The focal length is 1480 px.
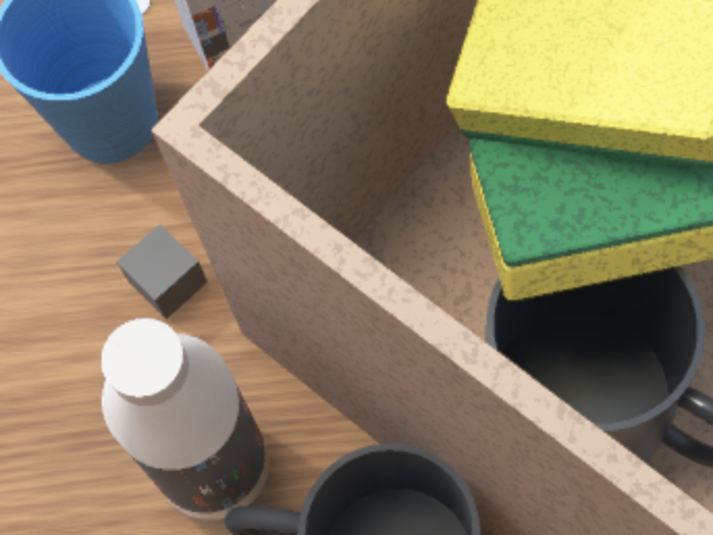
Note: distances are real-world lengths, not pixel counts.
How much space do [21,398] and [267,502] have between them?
13.1cm

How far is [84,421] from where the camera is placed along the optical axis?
0.717 meters

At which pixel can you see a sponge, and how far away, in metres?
(599, 215), 0.586 metres

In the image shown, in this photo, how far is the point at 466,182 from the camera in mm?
745

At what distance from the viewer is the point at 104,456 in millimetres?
710

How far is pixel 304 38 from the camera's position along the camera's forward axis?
549 mm

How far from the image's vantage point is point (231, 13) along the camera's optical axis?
2.402 feet

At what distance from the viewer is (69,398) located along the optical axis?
722 millimetres

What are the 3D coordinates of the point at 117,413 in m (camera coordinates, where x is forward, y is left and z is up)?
(0.581, 0.092, -0.056)

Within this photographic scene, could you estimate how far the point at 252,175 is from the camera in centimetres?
51.4

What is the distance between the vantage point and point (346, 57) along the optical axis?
0.590 meters

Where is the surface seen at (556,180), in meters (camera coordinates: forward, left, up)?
(0.599, -0.081, 0.035)

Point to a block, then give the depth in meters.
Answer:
(163,271), 0.712 meters

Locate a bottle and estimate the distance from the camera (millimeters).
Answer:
[181,419], 576 millimeters
